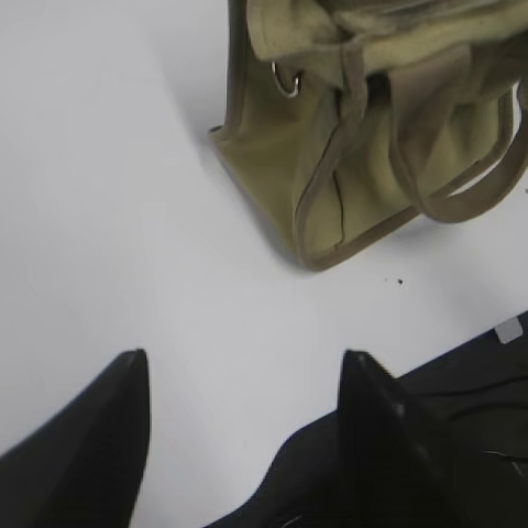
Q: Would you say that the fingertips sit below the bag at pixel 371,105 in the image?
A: yes
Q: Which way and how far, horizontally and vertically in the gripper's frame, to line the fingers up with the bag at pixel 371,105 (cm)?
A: 6.1 to the right and 4.6 up
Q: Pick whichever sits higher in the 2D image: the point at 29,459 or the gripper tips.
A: the gripper tips
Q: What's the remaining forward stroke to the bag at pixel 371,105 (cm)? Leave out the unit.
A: 16.4
